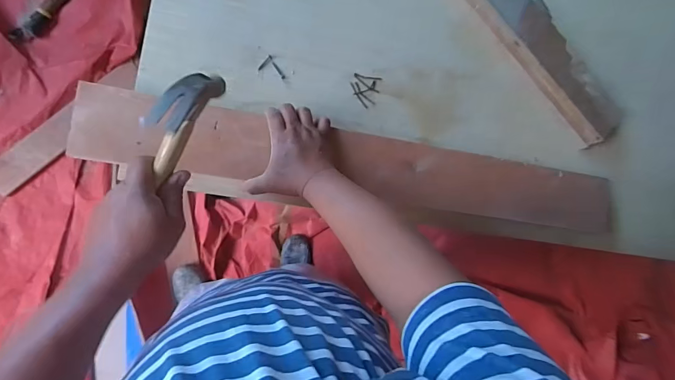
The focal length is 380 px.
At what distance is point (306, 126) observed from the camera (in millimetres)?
561

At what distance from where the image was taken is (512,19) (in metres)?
0.697

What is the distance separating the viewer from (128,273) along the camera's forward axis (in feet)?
1.237

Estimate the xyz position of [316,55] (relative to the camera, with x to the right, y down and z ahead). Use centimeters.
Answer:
(-3.5, -22.3, 63.7)

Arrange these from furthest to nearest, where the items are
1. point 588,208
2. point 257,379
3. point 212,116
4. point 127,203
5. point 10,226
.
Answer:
point 10,226 > point 588,208 > point 212,116 > point 127,203 > point 257,379

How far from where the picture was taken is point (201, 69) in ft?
1.951

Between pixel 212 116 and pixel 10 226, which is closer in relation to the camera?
pixel 212 116

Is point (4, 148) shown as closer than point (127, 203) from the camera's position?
No

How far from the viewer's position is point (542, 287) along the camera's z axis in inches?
57.66

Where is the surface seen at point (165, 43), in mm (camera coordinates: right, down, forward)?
(-262, -223, 583)

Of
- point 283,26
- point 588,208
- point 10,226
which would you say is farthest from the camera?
point 10,226

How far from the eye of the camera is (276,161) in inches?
21.20

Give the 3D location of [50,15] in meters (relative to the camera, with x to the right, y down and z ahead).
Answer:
(-0.912, -0.553, 1.216)

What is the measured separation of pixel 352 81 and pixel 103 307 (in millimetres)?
480

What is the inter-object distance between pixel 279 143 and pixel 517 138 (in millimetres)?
445

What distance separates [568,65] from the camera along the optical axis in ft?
2.291

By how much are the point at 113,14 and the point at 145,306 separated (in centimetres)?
94.0

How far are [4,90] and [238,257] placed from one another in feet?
2.878

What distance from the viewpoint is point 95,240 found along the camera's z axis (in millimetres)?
377

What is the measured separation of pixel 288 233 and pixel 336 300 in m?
0.815

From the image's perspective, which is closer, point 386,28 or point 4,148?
point 386,28

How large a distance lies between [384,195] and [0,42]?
1.317m

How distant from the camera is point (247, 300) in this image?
0.397 metres
